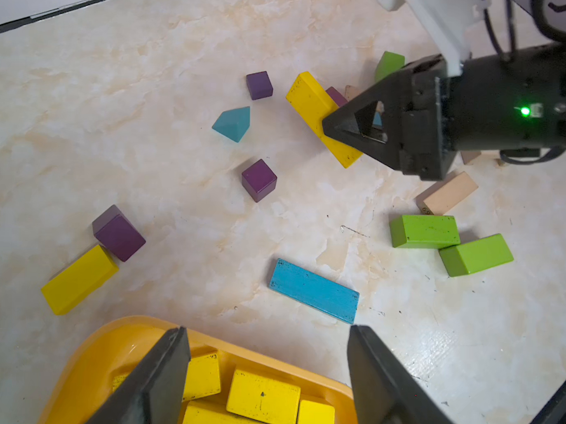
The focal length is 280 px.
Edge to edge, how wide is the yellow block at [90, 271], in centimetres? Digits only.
3.2
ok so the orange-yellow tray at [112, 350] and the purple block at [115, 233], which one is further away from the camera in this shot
purple block
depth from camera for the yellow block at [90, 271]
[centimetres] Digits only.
27.0
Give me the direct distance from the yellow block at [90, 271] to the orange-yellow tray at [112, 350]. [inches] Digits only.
2.9
